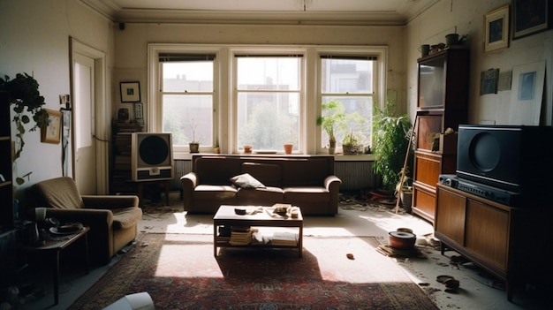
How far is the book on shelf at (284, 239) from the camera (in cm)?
395.5
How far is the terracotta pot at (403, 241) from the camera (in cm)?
402.3
